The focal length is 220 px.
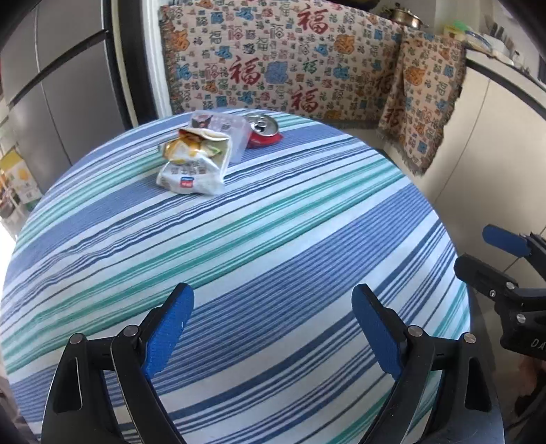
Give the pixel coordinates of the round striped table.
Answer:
[273,240]

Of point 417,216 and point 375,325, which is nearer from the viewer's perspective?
point 375,325

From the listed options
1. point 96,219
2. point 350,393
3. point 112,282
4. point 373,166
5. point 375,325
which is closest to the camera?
point 375,325

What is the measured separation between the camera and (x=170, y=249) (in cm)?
16.9

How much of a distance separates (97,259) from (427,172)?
946 millimetres

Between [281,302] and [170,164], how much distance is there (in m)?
0.167

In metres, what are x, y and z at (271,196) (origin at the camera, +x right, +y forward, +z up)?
(-0.002, 0.215, 0.026)

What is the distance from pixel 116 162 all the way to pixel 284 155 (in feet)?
0.820

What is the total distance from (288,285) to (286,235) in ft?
0.151

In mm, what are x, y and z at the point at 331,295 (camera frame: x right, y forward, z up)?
(44, 152, -55)

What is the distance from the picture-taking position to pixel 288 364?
117 mm

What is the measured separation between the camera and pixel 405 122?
67.0 cm

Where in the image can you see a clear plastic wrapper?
(226, 130)

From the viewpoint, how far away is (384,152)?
3.043 ft

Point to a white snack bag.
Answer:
[195,163]

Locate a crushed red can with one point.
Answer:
(263, 133)

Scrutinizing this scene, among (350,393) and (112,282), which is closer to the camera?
(350,393)

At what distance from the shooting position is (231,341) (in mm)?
125

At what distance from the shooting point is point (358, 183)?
0.239 meters

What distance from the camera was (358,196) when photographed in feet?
0.739

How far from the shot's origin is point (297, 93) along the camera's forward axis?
67.6cm
